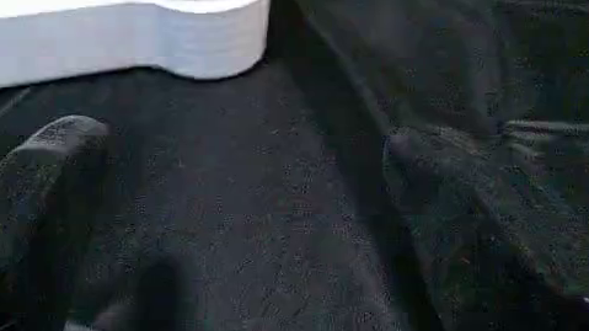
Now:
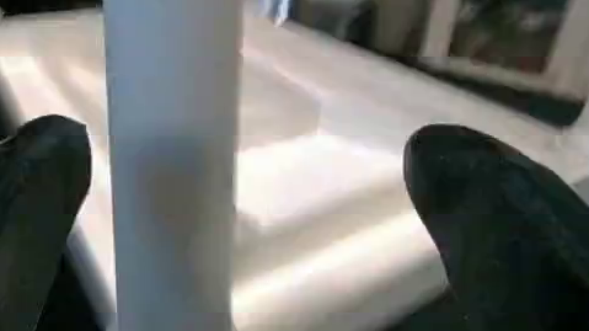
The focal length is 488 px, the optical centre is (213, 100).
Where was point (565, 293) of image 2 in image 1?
on the gripper
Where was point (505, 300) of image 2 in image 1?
on the gripper
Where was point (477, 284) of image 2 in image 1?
on the gripper
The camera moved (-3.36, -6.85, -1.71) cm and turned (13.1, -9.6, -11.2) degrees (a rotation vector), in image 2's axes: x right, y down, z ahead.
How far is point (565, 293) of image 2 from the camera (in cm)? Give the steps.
Same point in image 1: it moves with the camera, so can't triangulate
Depth ≈ 5.7 cm
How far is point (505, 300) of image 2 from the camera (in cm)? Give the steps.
Same point in image 1: it moves with the camera, so can't triangulate
Depth ≈ 6.8 cm
